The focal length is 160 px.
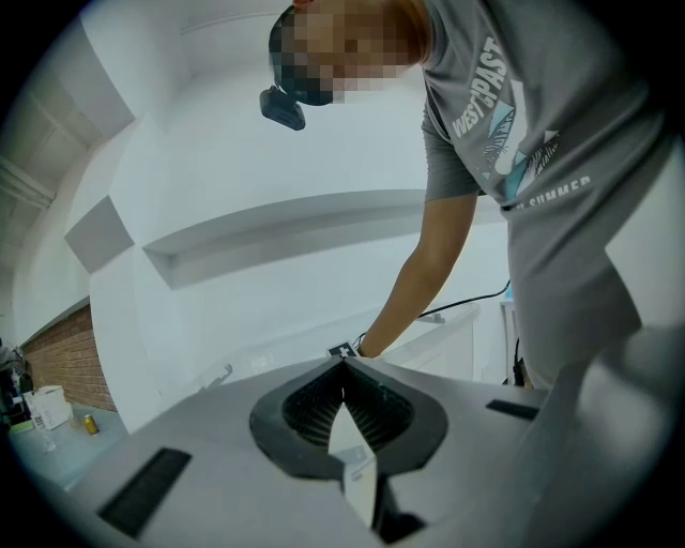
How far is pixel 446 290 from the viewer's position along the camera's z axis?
30.27 inches

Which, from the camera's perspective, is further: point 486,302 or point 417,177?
point 486,302

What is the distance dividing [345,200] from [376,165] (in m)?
0.187

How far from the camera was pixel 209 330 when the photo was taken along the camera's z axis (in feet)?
1.675

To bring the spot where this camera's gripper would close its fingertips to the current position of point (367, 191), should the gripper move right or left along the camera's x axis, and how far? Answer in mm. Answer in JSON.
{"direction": "right", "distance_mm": 83}

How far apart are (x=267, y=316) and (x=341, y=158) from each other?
65.5 cm

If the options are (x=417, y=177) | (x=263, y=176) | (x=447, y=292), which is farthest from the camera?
(x=447, y=292)

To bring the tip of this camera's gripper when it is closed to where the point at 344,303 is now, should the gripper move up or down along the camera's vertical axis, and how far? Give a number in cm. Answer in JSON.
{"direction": "down", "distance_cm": 6.7}

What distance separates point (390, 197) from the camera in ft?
2.147

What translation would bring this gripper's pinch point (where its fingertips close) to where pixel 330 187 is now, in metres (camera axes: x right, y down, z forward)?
(-0.052, -0.348, 0.401)

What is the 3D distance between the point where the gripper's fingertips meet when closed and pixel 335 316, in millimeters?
544

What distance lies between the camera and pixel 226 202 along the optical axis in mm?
433

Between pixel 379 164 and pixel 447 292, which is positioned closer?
pixel 379 164

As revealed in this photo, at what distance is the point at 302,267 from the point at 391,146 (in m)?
0.645

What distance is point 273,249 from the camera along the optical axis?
1.982 ft

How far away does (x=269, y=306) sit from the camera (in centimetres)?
58.1

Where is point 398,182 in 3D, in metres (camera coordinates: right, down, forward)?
(0.221, -0.367, 0.576)

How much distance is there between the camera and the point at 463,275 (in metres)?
0.812

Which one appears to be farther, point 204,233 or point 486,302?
point 486,302

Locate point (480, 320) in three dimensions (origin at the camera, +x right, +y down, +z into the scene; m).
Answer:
(0.834, 0.283, 0.793)

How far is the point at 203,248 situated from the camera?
1.752 feet

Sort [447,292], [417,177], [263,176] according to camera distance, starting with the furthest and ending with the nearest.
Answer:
1. [447,292]
2. [417,177]
3. [263,176]

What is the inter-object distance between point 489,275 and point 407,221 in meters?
0.745

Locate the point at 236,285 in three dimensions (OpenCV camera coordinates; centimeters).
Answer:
(-41.3, 4.3, 55.7)

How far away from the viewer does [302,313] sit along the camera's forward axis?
0.610 meters

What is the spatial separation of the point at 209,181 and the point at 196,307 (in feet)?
1.575

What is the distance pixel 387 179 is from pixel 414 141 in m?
0.326
